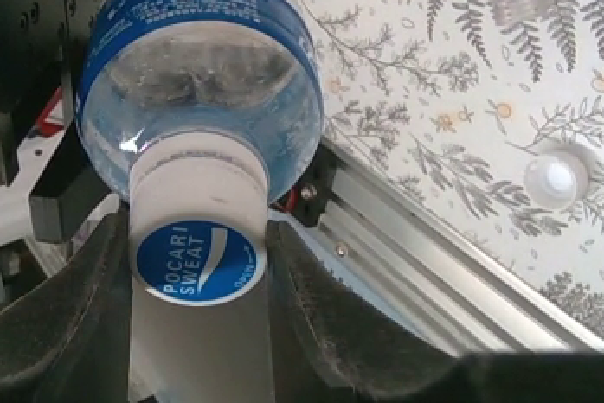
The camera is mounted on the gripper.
**If the blue-labelled bottle near (205, 68) were pushed directly away from the centre of the photo, which way would it move in the image, left or right?**
Left

**If the image gets a direction arrow showing which way the loose cap near (554, 179) must move to reach the gripper, does it point right or left?**
Left

**Discarding the one that sits lower in the picture, which of the loose cap near (554, 179) or the blue-labelled bottle near (205, 68) is kept?**
The blue-labelled bottle

**Does the loose cap near (554, 179) sit sideways between the white cap near (198, 234) and the image's left edge?**
No

**Would the loose cap near (554, 179) take up less of the picture if it were relocated to the white cap near (198, 234)'s position?**
No

